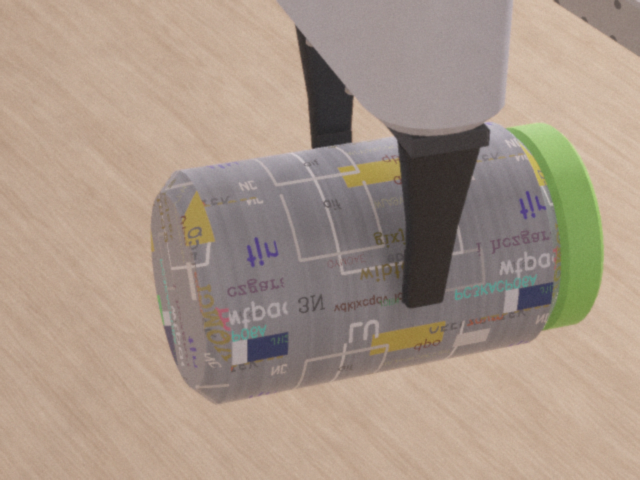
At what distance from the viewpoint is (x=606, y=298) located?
207.2 centimetres

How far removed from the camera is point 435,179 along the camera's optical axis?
50.3 cm

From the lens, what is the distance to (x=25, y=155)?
2.279 meters

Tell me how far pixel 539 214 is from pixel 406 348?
58 millimetres

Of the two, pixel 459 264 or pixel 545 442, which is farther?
pixel 545 442

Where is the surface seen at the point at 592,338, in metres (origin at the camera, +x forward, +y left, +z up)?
(2.022, -0.308, -0.111)

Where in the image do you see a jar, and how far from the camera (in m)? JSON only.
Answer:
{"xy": [333, 258], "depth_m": 0.530}

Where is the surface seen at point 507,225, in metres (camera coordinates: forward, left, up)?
(0.547, -0.057, 0.004)

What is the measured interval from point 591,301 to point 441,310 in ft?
0.183

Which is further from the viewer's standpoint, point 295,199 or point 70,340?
point 70,340

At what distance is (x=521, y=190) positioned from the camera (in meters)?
0.551

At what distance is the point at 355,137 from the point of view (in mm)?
2306

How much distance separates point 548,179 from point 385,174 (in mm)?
53

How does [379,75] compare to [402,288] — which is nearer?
[379,75]

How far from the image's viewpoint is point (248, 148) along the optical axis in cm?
228.9

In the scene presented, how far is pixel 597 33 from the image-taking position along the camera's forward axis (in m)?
2.483

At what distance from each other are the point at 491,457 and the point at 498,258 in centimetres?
136.4

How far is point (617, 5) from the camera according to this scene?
89.4 cm
